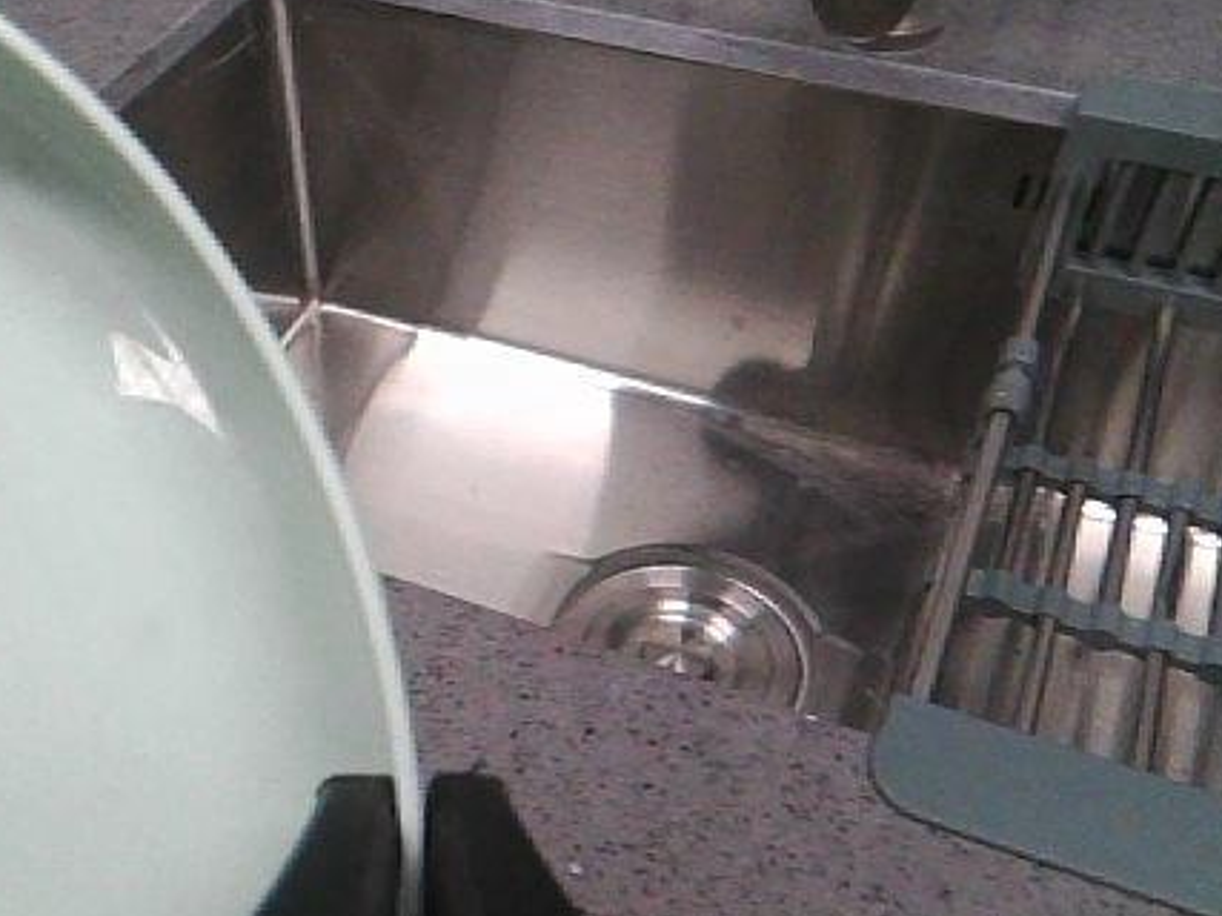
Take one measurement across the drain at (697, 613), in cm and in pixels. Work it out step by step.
Actual size ≈ 10.0 cm
Edge pixels: (588, 578), (809, 649)
Size in pixels = √((809 - 588)² + (649 - 578)²) = 232 px
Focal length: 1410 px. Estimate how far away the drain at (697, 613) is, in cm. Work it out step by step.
Depth = focal length · actual size / size in pixels = 1410 · 10.0 / 232 = 60.8 cm
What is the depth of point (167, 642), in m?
0.151
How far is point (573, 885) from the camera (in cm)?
31.3
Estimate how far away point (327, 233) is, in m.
0.738
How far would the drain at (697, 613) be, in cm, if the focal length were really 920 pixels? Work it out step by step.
Depth = focal length · actual size / size in pixels = 920 · 10.0 / 232 = 39.7 cm
